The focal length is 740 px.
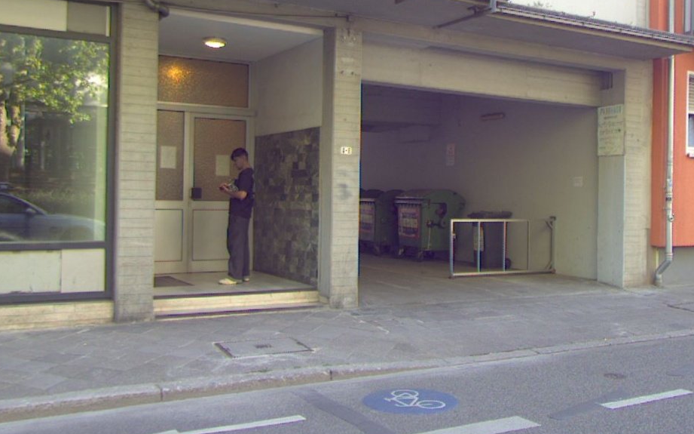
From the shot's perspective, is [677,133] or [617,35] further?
[677,133]

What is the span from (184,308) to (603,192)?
7.15 m

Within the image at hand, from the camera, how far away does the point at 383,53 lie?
33.2ft

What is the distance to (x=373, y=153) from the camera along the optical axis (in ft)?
61.4

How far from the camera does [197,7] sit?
8565mm

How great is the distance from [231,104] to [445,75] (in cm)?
321

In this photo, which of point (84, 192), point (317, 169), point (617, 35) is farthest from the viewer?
point (617, 35)

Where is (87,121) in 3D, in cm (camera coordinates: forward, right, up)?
(872, -304, 108)

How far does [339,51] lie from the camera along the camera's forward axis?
919cm

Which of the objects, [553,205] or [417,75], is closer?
[417,75]

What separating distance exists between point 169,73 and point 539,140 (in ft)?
22.2

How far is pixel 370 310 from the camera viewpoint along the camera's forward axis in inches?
352

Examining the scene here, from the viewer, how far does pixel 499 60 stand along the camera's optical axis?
11178 mm

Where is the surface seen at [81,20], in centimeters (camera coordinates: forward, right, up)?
(781, -279, 198)

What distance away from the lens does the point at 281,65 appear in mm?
10254

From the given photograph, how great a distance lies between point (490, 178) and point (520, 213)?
1838mm

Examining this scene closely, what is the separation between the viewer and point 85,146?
8723 millimetres

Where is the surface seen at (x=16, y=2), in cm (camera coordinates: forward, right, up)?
(750, -334, 208)

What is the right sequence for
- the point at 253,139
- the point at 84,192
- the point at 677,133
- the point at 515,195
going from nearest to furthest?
the point at 84,192 → the point at 253,139 → the point at 677,133 → the point at 515,195

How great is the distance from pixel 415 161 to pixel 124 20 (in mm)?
9963

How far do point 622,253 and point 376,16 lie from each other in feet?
18.4

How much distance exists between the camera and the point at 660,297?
10633 mm
